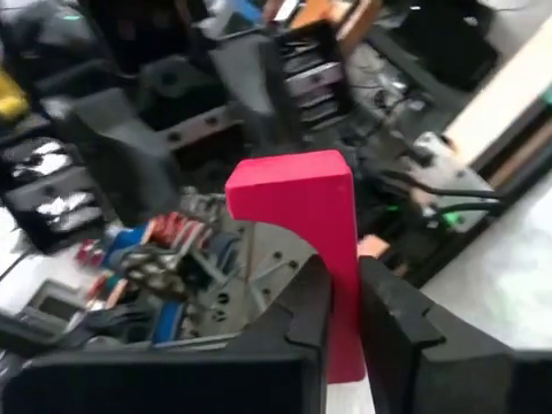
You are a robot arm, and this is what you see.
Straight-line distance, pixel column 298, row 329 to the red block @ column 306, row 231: 3cm.
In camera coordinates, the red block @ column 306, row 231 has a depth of 9cm.
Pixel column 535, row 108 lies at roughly 37cm from the camera.
